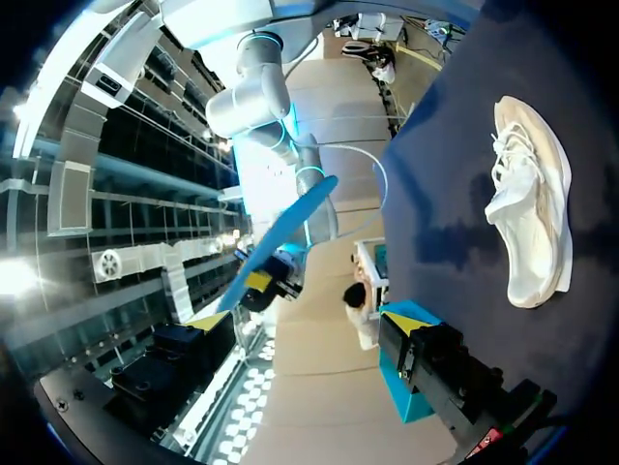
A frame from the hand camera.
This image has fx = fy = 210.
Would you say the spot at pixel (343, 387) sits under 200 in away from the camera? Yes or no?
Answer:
yes
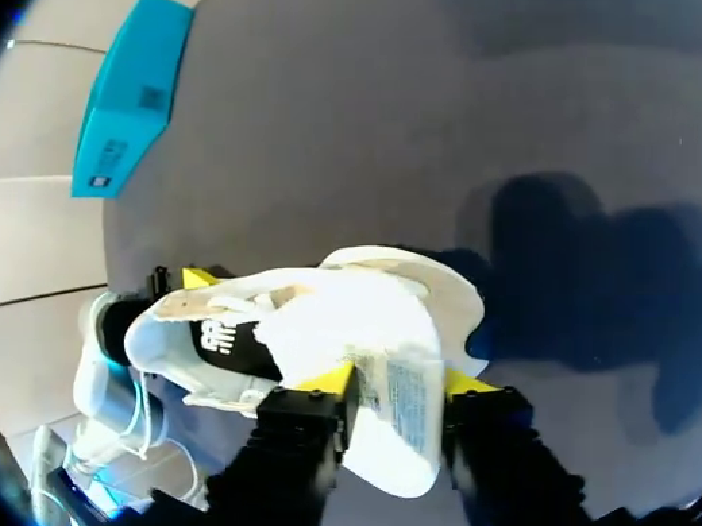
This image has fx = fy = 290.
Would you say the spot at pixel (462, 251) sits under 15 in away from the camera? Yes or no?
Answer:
yes
